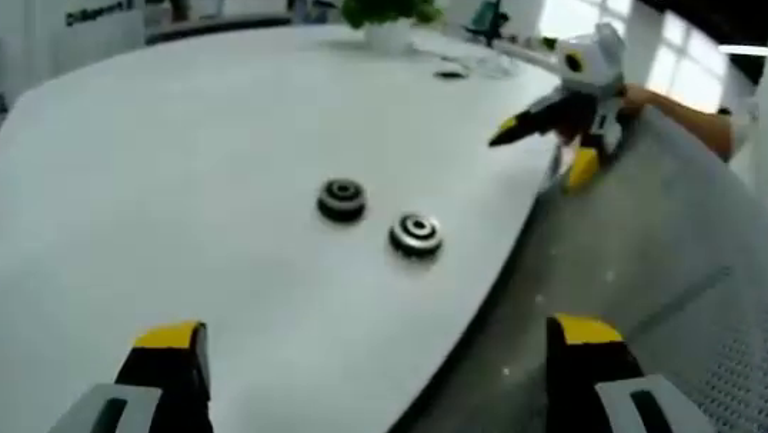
Edge to edge, the small metal wheel at (343, 202) spans 4.1cm.
